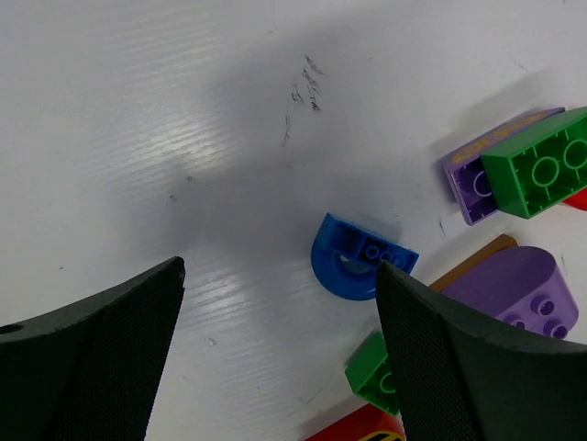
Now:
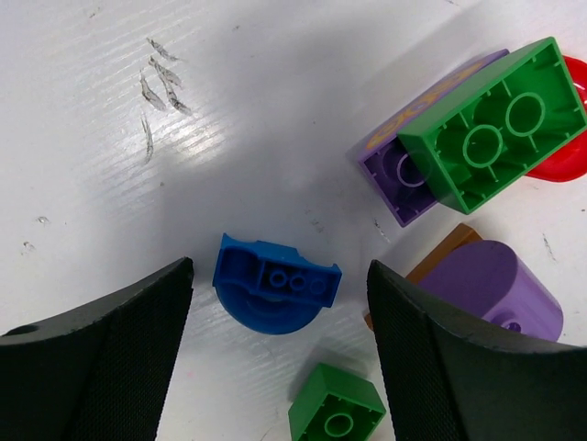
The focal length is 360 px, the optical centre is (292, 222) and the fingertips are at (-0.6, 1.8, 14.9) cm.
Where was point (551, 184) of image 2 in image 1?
[577, 212]
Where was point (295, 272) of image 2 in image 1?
[385, 249]
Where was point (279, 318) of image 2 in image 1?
[359, 287]
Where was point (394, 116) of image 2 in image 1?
[470, 143]
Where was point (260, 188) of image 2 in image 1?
[360, 182]
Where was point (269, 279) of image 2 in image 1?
[365, 252]
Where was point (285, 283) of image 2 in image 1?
[376, 256]
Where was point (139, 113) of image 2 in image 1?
[286, 109]
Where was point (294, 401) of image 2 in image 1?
[350, 364]
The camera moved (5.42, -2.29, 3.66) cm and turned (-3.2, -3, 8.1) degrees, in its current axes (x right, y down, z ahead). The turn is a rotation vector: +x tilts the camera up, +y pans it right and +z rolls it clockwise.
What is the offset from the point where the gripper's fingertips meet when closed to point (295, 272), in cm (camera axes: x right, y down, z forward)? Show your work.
Match in image 1: (385, 249)
Lens distortion: small
With the camera's turn undone = (385, 249) rotated by (3.2, 3, -8.1) degrees = (407, 214)
Parallax in x = 407 − 295 = 112 px
Pixels from centre = 407 − 292 = 115 px
Depth = (focal length × move right − pixels from centre × move ahead) ÷ parallax = (360 × 5.42 − 115 × 3.66) ÷ 112 = (1951.2 − 420.9) ÷ 112 = 1530.3 ÷ 112 = 13.7 cm
Right of the camera = (x − centre x) × depth ÷ focal length = (295 − 292) × 13.7 ÷ 360 = 0.1 cm
Down from the camera = (y − centre y) × depth ÷ focal length = (272 − 222) × 13.7 ÷ 360 = 1.9 cm
From the fingertips = (right, down, depth) − fingertips = (0.1, 1.9, 13.7) − (-0.6, 1.8, 14.9) = (0.7, 0.1, -1.2) cm
Between the fingers? yes
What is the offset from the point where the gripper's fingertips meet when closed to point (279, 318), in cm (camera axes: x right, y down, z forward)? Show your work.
Match in image 1: (359, 287)
Lens distortion: small
With the camera's turn undone = (359, 287) rotated by (3.2, 3, -8.1) degrees = (385, 256)
Parallax in x = 385 − 279 = 106 px
Pixels from centre = 385 − 292 = 93 px
Depth = (focal length × move right − pixels from centre × move ahead) ÷ parallax = (360 × 5.42 − 93 × 3.66) ÷ 106 = (1951.2 − 340.38) ÷ 106 = 1610.82 ÷ 106 = 15.2 cm
Right of the camera = (x − centre x) × depth ÷ focal length = (279 − 292) × 15.2 ÷ 360 = -0.5 cm
Down from the camera = (y − centre y) × depth ÷ focal length = (318 − 222) × 15.2 ÷ 360 = 4.1 cm
From the fingertips = (right, down, depth) − fingertips = (-0.5, 4.1, 15.2) − (-0.6, 1.8, 14.9) = (0.1, 2.3, 0.3) cm
Between the fingers? maybe
